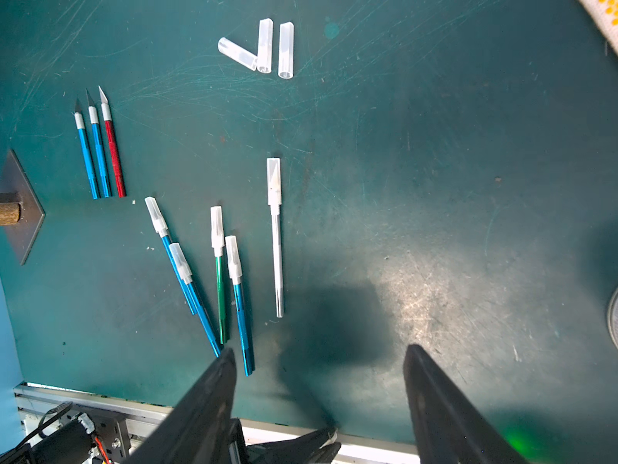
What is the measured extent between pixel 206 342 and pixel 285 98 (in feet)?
0.878

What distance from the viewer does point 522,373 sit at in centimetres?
18.4

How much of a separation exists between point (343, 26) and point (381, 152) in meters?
0.098

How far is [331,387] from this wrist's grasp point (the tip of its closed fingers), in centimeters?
18.0

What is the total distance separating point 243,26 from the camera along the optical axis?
0.237 m

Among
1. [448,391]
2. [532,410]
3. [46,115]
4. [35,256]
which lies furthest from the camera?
[35,256]

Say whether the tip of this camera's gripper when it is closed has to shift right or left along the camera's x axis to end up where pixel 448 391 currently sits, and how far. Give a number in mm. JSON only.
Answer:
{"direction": "right", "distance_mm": 36}

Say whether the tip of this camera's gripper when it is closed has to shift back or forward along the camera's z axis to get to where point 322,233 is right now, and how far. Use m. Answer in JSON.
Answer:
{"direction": "forward", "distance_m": 0.136}

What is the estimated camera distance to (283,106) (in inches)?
9.11

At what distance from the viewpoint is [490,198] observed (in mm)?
176

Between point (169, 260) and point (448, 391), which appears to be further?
point (169, 260)

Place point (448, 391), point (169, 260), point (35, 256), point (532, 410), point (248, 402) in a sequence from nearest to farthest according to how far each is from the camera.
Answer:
point (448, 391)
point (532, 410)
point (248, 402)
point (169, 260)
point (35, 256)

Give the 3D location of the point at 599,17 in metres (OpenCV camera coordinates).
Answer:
(0.163, -0.111, 0.135)

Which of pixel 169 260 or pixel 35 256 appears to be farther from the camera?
pixel 35 256

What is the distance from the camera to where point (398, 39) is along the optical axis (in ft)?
0.604

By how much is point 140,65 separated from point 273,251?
263 millimetres

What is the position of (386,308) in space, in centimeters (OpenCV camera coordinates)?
(6.5, 5.9, 21.8)

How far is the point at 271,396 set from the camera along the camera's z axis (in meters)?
0.286

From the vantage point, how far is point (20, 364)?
1.875 ft

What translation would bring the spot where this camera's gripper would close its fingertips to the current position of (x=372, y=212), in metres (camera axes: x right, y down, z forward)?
(0.049, -0.061, 0.114)

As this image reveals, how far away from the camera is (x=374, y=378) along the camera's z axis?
23.2 centimetres

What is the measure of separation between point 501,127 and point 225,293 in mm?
284

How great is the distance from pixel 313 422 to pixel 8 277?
0.674m

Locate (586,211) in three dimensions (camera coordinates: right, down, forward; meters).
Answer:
(0.171, -0.012, 0.156)

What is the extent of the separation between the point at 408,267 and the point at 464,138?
9.7 centimetres

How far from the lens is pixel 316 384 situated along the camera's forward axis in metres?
0.260

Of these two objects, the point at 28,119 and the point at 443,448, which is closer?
the point at 443,448
